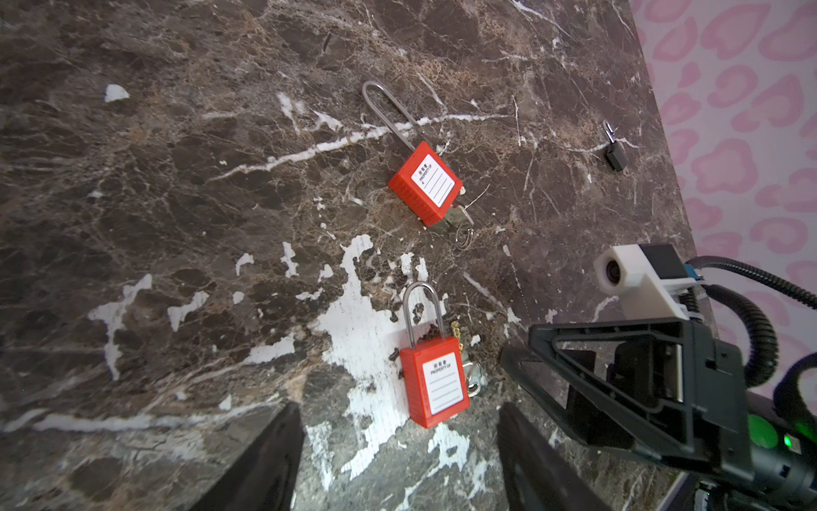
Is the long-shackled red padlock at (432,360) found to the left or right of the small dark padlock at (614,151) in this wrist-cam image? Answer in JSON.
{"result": "left"}
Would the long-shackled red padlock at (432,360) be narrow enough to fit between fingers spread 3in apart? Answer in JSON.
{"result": true}
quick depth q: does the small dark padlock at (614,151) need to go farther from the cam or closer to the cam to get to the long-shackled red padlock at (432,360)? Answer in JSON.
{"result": "closer"}
